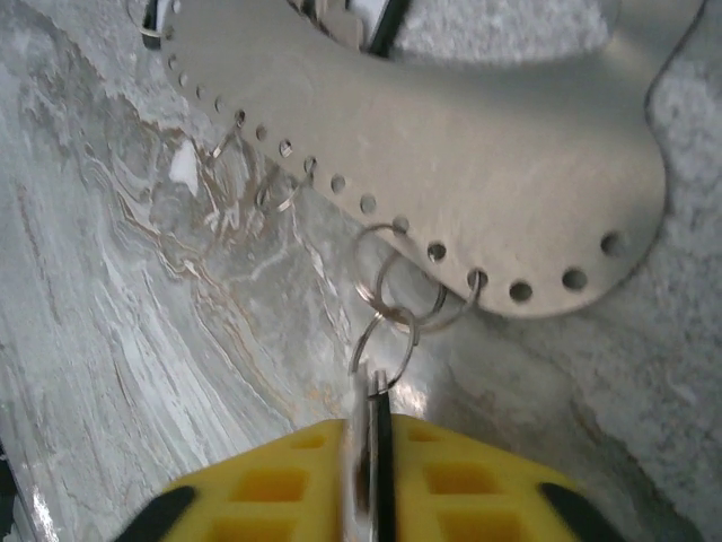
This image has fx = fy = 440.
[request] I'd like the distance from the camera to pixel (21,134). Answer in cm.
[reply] Depth: 29.3 centimeters.
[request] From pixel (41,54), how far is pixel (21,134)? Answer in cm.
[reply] 6.1 centimeters
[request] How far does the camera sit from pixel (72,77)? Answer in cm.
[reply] It's roughly 23.2 centimeters from the lens.
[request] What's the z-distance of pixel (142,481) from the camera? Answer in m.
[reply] Its depth is about 0.197 meters.
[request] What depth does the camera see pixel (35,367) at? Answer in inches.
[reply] About 11.6 inches from the camera.
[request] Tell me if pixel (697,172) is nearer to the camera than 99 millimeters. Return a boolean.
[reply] True
